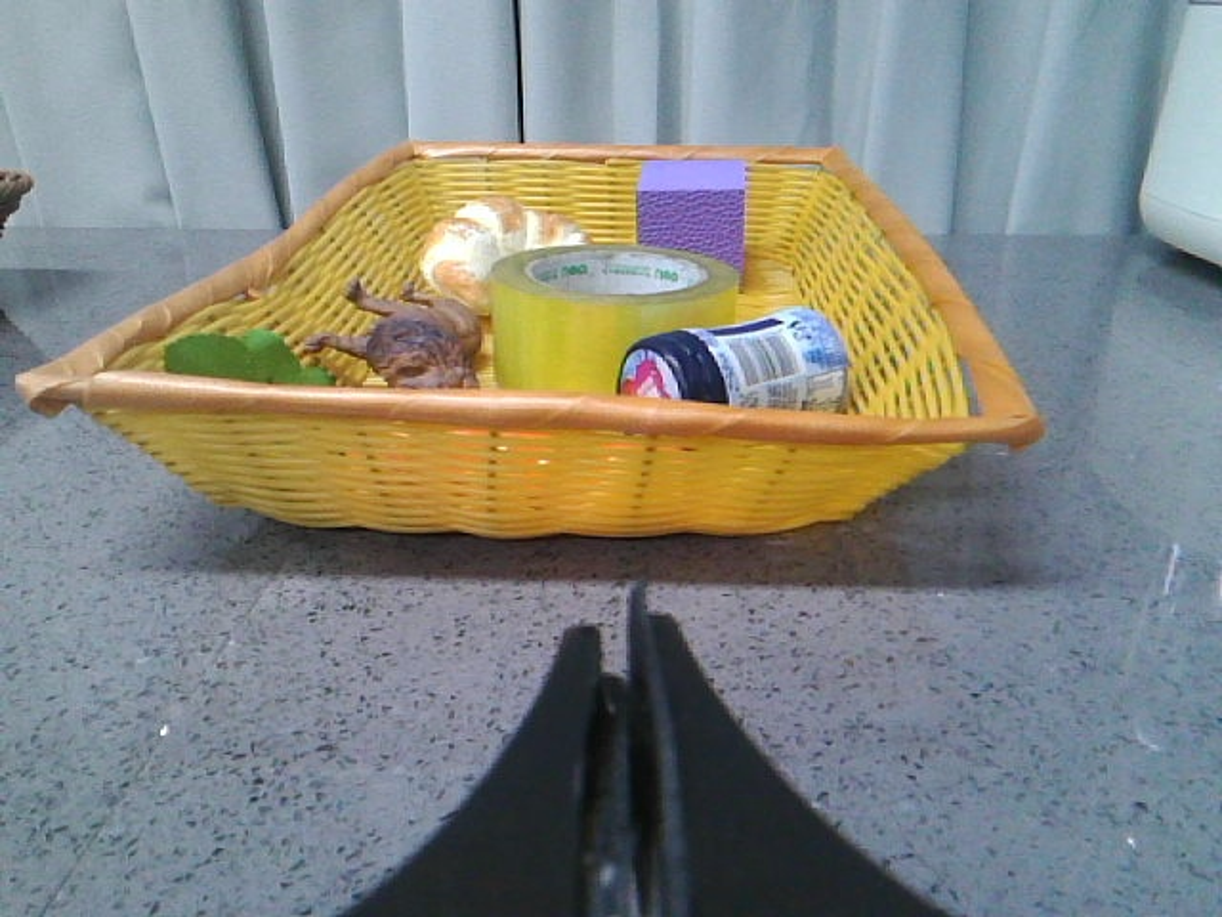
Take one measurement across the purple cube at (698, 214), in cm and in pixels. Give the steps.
Real size: about 5.8 cm
Edges: (639, 212), (746, 217)
Size in the image = sqrt((746 - 639)^2 + (217 - 212)^2) = 107 px
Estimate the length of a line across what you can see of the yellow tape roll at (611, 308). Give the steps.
Real size: about 10.2 cm
Edges: (491, 319), (732, 319)
Size in the image = 732 - 491 = 241 px
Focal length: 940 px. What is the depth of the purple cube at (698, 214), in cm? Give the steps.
Depth = focal length * real size / size in the image = 940 * 5.8 / 107 = 51.0 cm
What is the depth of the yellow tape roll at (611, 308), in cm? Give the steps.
Depth = focal length * real size / size in the image = 940 * 10.2 / 241 = 39.8 cm
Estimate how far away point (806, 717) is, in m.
0.239
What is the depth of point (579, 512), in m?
0.292
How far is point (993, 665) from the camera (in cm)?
25.7
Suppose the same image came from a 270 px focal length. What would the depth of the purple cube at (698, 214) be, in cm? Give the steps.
Depth = focal length * real size / size in the image = 270 * 5.8 / 107 = 14.6 cm
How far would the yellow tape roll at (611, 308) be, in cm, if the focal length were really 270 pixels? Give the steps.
Depth = focal length * real size / size in the image = 270 * 10.2 / 241 = 11.4 cm
